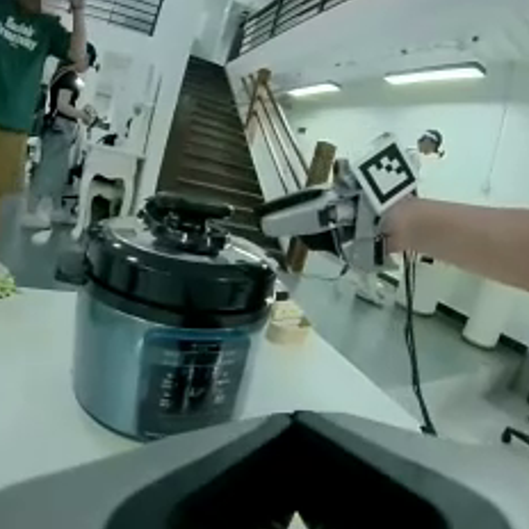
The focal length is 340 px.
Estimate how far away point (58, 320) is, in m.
0.576
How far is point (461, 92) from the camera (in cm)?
324.3
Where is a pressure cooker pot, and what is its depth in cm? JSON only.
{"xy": [172, 297], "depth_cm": 33.0}
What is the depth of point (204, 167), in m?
3.852
